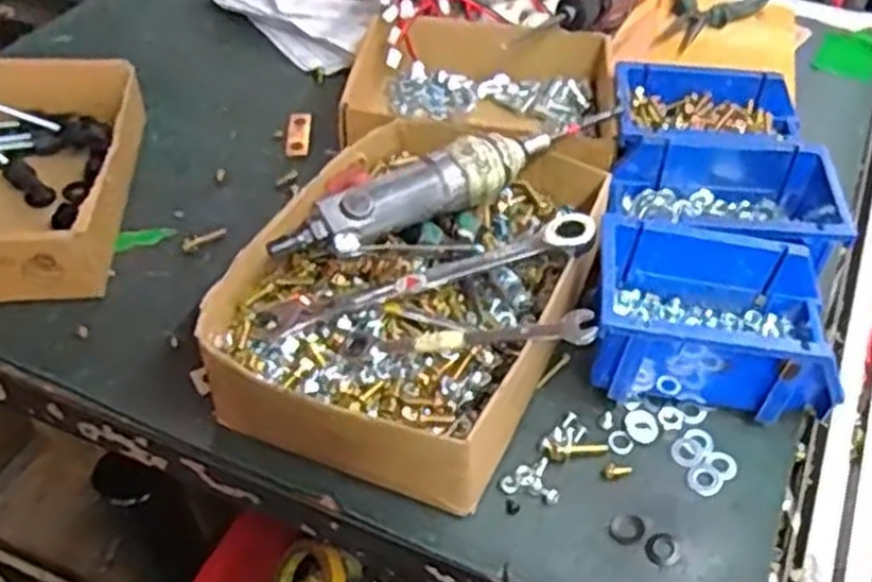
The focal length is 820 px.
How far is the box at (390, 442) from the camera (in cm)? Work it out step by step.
Edge pixels: (458, 125), (325, 467)
Real span ≈ 24.1 cm
Span in pixels = √((458 − 325)² + (467 − 125)²) = 367 px
Depth = focal length × real span ÷ span in pixels = 820 × 24.1 ÷ 367 = 53.8 cm
